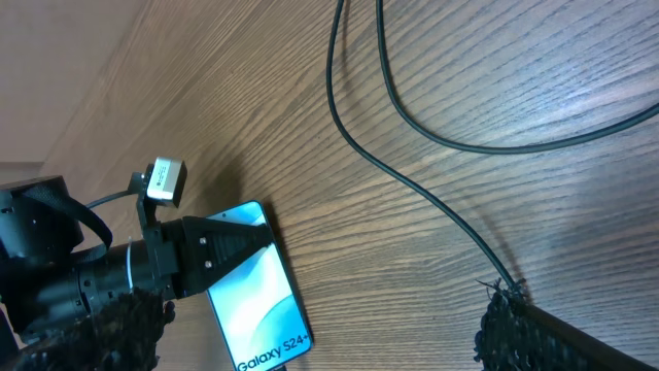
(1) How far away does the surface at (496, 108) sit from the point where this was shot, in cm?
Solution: 21.9
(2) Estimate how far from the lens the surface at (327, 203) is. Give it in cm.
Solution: 30.8
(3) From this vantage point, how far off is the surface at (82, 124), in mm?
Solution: 667
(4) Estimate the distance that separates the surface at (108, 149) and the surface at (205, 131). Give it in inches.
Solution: 12.0
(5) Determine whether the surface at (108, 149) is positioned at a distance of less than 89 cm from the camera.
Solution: Yep
